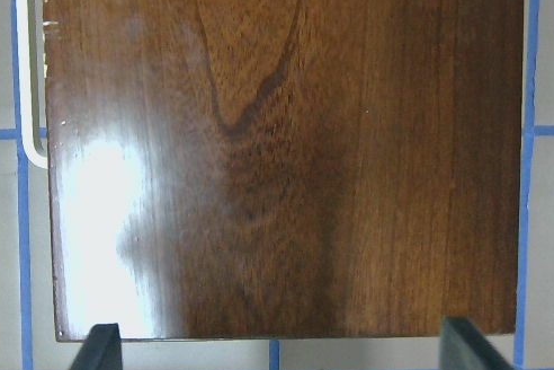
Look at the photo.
[request] Up or down relative to the camera picture to get the arm pointing at the white handle?
[reply] up
[request] How far sideways must you move the gripper to be aligned with the white handle?
[reply] 162 millimeters to the left
[request] How far forward until the jaws are level with the white handle?
[reply] 218 millimeters
